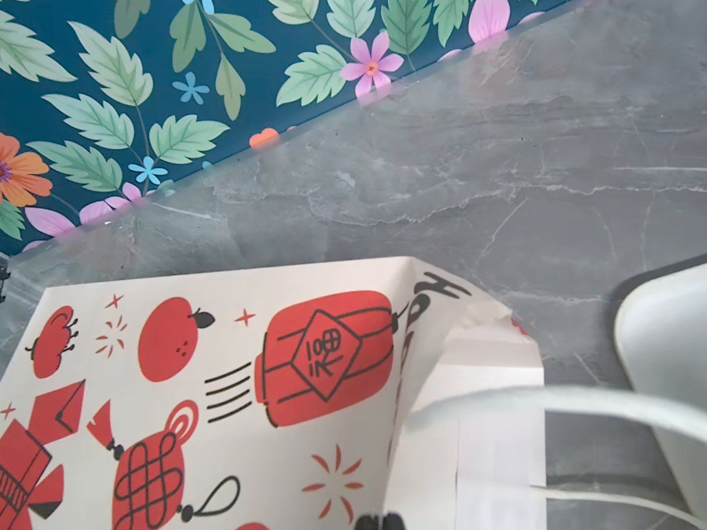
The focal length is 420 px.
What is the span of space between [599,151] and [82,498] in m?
0.38

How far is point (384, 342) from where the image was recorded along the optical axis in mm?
190

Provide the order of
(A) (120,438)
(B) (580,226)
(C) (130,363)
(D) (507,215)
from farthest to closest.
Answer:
(D) (507,215), (B) (580,226), (C) (130,363), (A) (120,438)

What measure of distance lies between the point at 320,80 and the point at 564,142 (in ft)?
0.79

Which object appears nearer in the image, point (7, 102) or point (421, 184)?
point (421, 184)

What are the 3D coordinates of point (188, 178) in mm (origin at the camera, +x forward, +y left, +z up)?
(463, 170, 81)

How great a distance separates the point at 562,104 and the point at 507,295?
0.559 feet

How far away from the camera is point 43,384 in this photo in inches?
10.14

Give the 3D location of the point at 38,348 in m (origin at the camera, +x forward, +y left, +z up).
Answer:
(0.274, 0.195, -0.050)

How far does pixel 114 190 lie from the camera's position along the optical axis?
18.90 inches

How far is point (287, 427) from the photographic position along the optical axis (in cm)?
18.9

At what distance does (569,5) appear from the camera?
41.4 cm

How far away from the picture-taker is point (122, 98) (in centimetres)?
41.6

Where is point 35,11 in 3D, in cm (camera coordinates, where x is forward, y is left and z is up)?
(35.7, 24.1, 18.0)

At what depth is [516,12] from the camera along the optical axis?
0.43 metres

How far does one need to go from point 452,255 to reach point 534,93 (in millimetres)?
161

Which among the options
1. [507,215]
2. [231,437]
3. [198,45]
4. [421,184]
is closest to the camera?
[231,437]

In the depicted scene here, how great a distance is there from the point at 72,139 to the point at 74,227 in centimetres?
11.0

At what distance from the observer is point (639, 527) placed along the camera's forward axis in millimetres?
192

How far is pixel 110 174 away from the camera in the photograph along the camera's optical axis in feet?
1.53

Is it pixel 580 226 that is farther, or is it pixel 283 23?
pixel 283 23

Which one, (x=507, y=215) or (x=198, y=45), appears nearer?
(x=507, y=215)

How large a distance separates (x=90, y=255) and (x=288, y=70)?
0.26 metres
